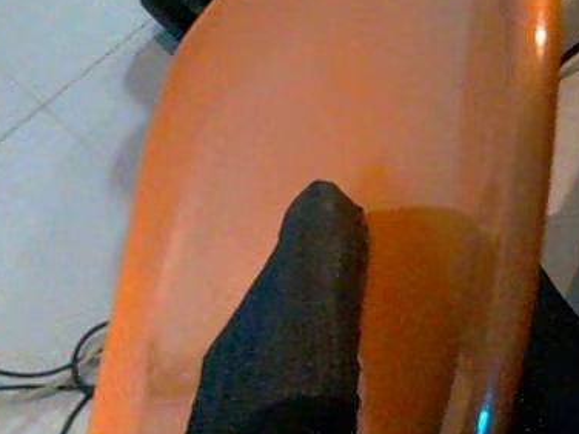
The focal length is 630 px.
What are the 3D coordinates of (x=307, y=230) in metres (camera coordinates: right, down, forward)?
(0.002, 0.002, 0.082)

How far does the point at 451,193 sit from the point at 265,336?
0.04 meters

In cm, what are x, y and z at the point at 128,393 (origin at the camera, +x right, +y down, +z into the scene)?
(-5.9, 6.5, 24.0)

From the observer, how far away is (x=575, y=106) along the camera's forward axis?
0.36 metres

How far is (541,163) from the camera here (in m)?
0.06

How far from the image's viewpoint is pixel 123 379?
0.805ft

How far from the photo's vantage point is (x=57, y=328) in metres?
0.75

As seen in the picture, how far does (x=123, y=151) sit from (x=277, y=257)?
0.78m

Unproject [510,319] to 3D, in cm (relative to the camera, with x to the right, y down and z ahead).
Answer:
(2.2, 1.0, 6.2)

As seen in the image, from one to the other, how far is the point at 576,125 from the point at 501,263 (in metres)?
0.32

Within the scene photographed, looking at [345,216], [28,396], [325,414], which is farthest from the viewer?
[28,396]

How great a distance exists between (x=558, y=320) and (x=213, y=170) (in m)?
0.18

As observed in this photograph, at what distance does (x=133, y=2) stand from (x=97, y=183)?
0.27 m

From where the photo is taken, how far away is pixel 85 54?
83.0 centimetres

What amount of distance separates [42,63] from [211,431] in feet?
2.74

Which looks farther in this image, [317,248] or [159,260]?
[159,260]

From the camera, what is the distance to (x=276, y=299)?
0.07 metres

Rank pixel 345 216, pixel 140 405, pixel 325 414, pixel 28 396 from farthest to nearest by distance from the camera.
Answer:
1. pixel 28 396
2. pixel 140 405
3. pixel 345 216
4. pixel 325 414

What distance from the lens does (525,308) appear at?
0.203ft

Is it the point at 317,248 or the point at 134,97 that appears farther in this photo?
the point at 134,97

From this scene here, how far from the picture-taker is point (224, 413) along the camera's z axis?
0.06m

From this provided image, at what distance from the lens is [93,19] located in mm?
842
